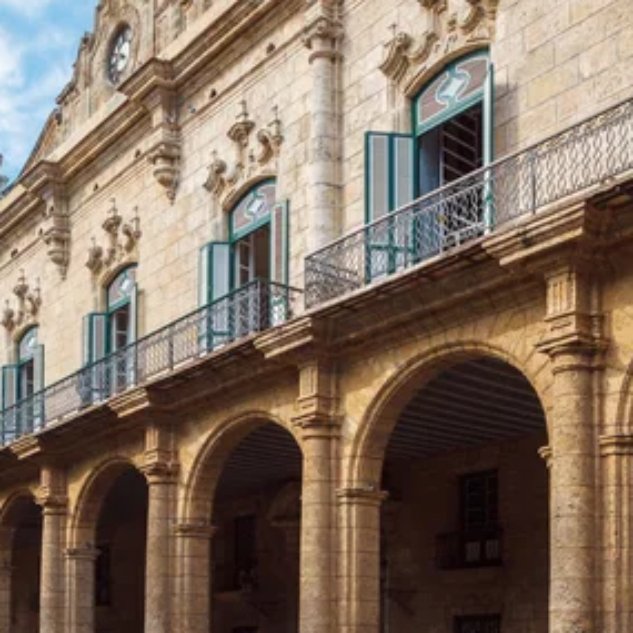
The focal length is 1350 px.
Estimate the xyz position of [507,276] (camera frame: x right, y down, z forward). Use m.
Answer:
(2.07, -0.43, 14.68)

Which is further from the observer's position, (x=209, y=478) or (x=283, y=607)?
(x=283, y=607)

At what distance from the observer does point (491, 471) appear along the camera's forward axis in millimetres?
22311

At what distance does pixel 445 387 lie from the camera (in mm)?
18784

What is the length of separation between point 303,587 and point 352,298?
3.99 m

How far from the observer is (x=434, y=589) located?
23221 millimetres

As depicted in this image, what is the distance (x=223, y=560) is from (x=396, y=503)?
6433mm

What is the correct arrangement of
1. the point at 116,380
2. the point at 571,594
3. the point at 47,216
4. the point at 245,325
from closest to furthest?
1. the point at 571,594
2. the point at 245,325
3. the point at 116,380
4. the point at 47,216

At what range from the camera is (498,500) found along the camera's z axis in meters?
22.1

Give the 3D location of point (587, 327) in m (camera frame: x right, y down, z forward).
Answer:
(2.75, 0.11, 13.73)

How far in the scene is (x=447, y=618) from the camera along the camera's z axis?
22906 mm

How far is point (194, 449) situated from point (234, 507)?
7.86m

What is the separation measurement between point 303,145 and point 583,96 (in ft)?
19.4

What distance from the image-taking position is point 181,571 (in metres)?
21.4

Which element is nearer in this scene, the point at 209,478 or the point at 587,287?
the point at 587,287

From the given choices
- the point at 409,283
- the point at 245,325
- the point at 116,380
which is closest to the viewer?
the point at 409,283

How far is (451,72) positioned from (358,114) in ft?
6.52

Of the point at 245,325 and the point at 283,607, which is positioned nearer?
the point at 245,325

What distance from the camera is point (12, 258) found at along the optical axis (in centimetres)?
3154

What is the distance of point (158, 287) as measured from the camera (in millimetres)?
24327

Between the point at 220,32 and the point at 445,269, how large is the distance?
863 cm

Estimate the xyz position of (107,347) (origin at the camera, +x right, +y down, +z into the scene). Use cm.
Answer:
(-400, 60, 2581)

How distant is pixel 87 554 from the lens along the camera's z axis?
82.8 ft
